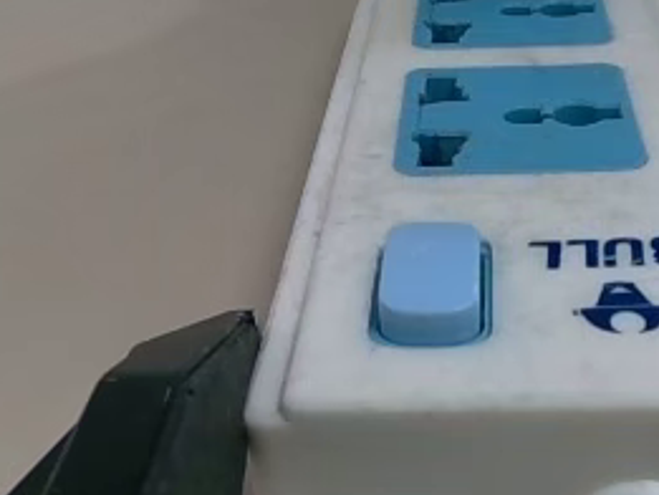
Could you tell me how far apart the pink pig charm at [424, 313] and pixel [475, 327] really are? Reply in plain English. I don't see a pink pig charm.
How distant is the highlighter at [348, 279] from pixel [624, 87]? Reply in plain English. There isn't a highlighter in this view.
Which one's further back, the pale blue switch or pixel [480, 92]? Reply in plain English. Ranking the pale blue switch and pixel [480, 92] by depth, the farther comes out as pixel [480, 92].
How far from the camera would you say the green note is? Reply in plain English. There isn't a green note in this view.
